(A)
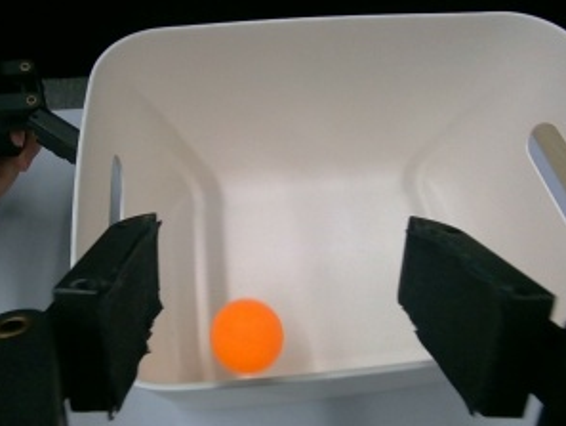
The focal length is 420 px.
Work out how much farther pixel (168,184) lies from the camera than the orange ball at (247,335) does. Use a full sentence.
How much farther pixel (168,184) is than the orange ball at (247,335) from the camera: 0.066 metres.
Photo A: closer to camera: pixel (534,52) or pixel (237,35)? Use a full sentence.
Of pixel (237,35) and pixel (534,52), the one nearer the lens is pixel (237,35).
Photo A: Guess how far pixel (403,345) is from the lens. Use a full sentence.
The depth of pixel (403,345) is 0.294 metres.
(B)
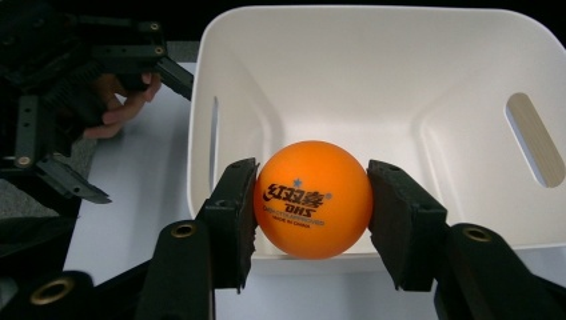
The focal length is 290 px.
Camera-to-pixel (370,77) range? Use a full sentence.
In this image, the depth of pixel (370,77) is roughly 0.289 metres.
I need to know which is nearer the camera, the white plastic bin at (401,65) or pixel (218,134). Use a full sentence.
Between pixel (218,134) and the white plastic bin at (401,65), the nearer to the camera turns out to be pixel (218,134).
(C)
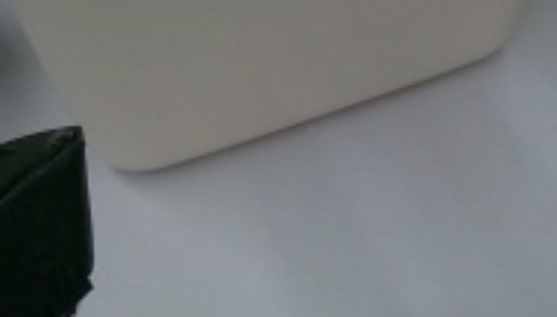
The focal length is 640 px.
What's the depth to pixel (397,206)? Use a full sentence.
From the viewpoint of this photo, pixel (397,206) is 0.304 metres away.
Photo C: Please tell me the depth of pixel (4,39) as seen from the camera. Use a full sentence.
Pixel (4,39) sits 0.390 metres from the camera.
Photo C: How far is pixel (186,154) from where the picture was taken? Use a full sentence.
From the lens, pixel (186,154) is about 0.313 metres away.
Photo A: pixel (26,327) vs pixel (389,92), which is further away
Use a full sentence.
Between pixel (26,327) and pixel (389,92), the object deeper in the scene is pixel (389,92).
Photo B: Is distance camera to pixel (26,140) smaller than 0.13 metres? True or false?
false
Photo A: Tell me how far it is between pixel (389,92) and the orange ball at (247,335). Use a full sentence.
A string stretched from pixel (389,92) to the orange ball at (247,335) would measure 0.185 metres.
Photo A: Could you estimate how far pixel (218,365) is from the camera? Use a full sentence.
The camera is separated from pixel (218,365) by 0.271 metres.
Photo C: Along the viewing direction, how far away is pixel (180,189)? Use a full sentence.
The range from the camera to pixel (180,189) is 0.318 metres.
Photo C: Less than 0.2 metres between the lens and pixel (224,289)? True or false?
false
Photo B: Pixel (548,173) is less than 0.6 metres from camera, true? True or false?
true
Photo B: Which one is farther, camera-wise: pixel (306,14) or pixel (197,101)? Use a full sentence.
Given pixel (306,14) and pixel (197,101), the farther one from the lens is pixel (306,14).
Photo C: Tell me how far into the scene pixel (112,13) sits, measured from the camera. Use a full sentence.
The depth of pixel (112,13) is 0.234 metres.
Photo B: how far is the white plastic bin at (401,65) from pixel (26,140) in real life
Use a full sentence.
The straight-line distance between pixel (26,140) and the white plastic bin at (401,65) is 0.297 metres.
